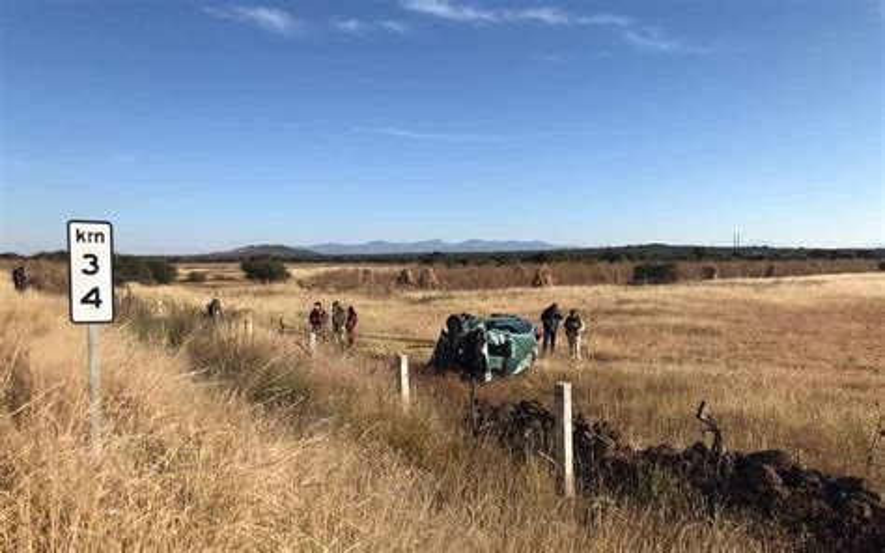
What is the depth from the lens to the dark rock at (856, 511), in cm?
763.9
